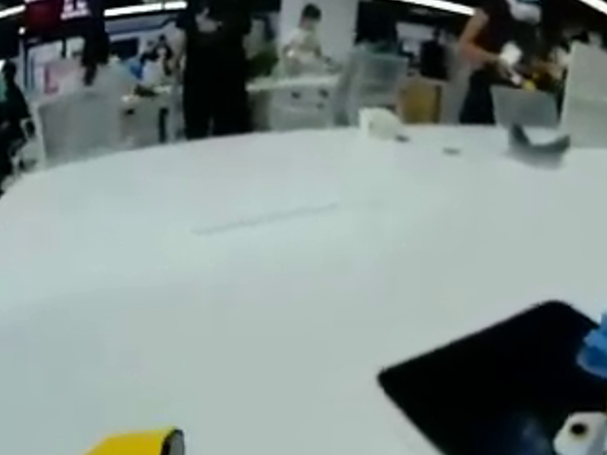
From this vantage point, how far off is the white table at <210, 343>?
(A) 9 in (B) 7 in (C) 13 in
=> C
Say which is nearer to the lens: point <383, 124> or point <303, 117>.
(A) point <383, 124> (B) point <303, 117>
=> A
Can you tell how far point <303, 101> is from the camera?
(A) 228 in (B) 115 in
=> B
